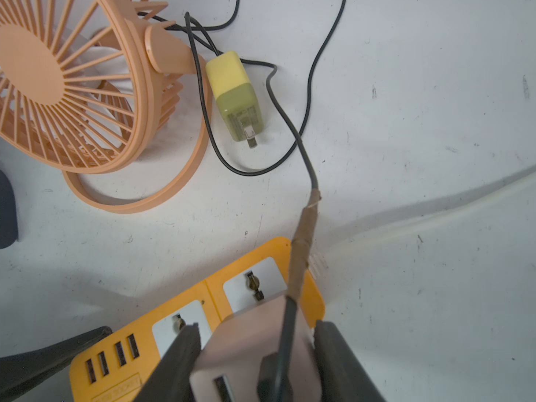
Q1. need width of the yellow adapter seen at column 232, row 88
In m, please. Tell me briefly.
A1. Around 0.026 metres across.

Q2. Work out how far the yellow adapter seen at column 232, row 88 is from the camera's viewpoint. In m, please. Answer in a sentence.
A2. The yellow adapter seen at column 232, row 88 sits about 0.162 metres away.

